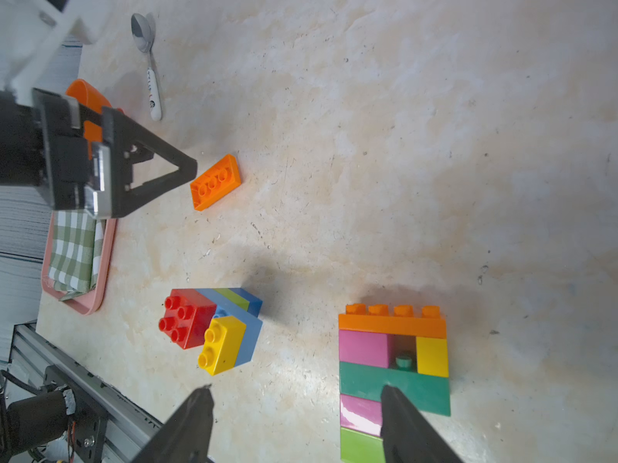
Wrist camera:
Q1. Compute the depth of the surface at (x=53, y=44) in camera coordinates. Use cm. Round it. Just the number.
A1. 17

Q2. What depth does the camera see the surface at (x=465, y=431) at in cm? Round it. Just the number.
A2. 15

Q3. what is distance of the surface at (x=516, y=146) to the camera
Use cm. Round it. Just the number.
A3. 17

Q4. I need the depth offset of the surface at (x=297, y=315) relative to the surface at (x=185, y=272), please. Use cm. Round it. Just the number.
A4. -7

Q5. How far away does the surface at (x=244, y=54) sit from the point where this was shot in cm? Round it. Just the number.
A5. 29

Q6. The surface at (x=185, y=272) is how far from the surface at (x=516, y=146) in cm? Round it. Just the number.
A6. 31

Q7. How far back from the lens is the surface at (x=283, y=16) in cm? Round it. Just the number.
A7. 27

